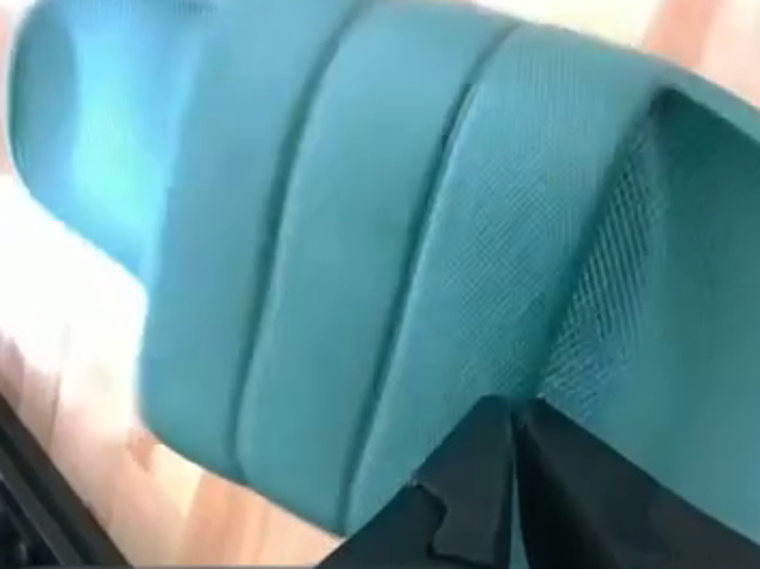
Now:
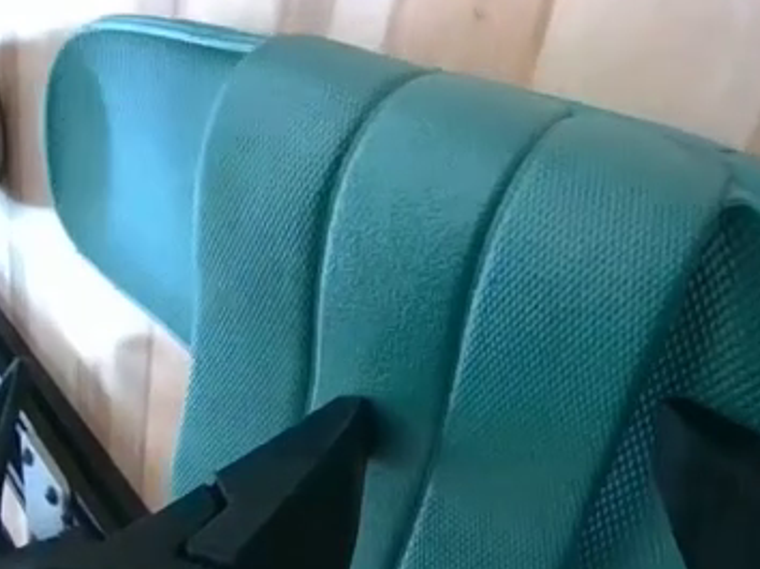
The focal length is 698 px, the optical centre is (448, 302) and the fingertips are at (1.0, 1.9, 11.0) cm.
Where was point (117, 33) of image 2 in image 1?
out of view
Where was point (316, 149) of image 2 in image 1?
[294, 64]
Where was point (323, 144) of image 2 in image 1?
[300, 60]
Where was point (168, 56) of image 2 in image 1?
[143, 11]
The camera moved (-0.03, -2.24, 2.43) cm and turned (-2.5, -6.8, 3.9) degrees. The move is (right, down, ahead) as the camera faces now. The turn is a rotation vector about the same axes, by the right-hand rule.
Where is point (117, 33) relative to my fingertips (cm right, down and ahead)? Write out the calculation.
Same point in image 1: out of view, so can't triangulate
Depth ~ 18.6 cm
Right of the camera ~ -8.9 cm
Down from the camera ~ -7.3 cm
From the fingertips = (right, down, depth) - fingertips = (-8.9, -7.3, 18.6) - (1.0, 1.9, 11.0) = (-9.9, -9.2, 7.6) cm
Between the fingers? no
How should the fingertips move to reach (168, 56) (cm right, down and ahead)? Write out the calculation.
Same point in image 1: (143, 11)
Lens distortion: small
Corrected for the turn = (143, 11) rotated by (2.5, 6.8, -3.9) degrees = (213, 7)
Shift in y = 7 - 56 = -49 px
Pixels from centre = 7 - 302 = -295 px
Depth = (focal length * move down - pixels from centre * move ahead) / shift = (698 * (-2.24) - (-295) * 2.43) / (-49) = (-1563.52 - (-716.85)) / (-49) = -846.67 / (-49) = 17.3 cm
Right of the camera = (x - centre x) * depth / focal length = (168 - 448) * 17.3 / 698 = -6.9 cm
Down from the camera = (y - centre y) * depth / focal length = (56 - 302) * 17.3 / 698 = -6.1 cm
From the fingertips = (right, down, depth) - fingertips = (-6.9, -6.1, 17.3) - (1.0, 1.9, 11.0) = (-7.9, -8.0, 6.3) cm
Between the fingers? no
